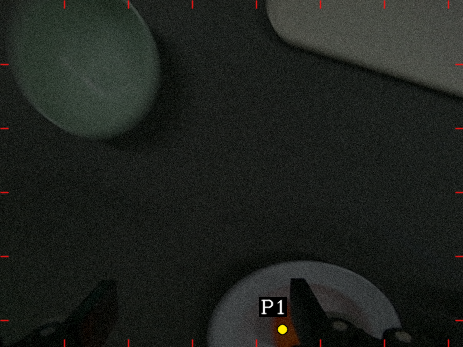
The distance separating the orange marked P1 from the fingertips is 19.9cm.
